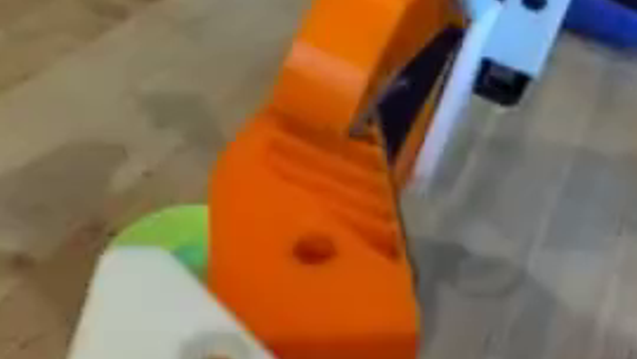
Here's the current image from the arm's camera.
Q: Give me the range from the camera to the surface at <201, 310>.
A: ~4.7 inches.
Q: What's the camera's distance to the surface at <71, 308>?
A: ~13.9 inches.
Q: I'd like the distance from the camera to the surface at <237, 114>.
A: ~18.9 inches.
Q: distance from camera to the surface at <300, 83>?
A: ~6.1 inches.
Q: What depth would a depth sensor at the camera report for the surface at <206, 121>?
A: ~18.5 inches.
